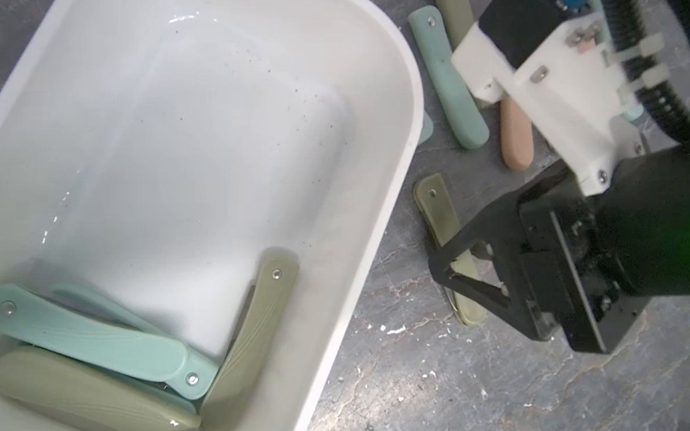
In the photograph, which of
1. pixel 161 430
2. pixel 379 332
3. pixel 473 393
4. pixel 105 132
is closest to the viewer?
pixel 161 430

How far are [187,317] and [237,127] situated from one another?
0.109m

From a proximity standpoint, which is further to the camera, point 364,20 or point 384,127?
point 384,127

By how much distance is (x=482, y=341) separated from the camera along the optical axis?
0.917ft

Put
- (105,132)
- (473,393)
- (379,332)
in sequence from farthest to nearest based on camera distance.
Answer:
(473,393), (379,332), (105,132)

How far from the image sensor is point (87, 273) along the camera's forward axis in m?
0.191

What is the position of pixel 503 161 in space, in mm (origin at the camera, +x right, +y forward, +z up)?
(114, 302, 36)

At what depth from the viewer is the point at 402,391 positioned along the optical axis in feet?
0.832

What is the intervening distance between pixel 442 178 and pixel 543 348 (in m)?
0.140

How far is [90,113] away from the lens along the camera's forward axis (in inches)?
7.61

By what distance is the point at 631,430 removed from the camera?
0.320 metres

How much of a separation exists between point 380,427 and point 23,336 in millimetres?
206

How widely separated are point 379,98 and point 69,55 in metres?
0.151

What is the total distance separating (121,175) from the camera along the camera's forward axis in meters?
0.203

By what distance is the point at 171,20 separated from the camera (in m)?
0.222

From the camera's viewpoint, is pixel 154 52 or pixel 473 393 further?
pixel 473 393

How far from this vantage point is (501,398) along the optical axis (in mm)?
280

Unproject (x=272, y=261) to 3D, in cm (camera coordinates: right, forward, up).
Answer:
(-4.4, 22.5, -2.6)

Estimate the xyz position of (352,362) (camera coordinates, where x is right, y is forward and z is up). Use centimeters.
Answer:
(0.4, 24.3, -8.8)

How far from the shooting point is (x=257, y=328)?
21.5cm

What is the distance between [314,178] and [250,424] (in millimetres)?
137

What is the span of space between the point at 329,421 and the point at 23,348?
169 millimetres

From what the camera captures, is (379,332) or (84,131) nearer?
(84,131)
